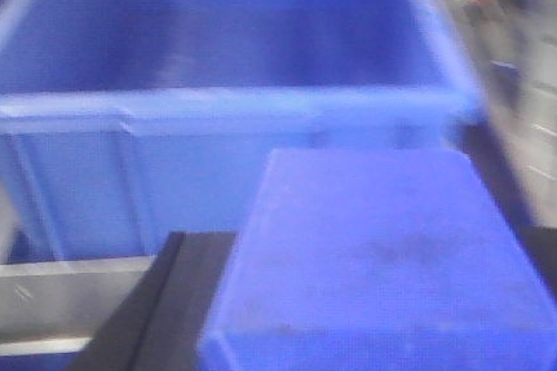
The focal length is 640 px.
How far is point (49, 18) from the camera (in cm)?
59.7
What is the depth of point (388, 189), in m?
0.102
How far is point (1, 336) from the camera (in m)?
0.524
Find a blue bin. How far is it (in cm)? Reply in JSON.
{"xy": [383, 301], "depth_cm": 7.6}
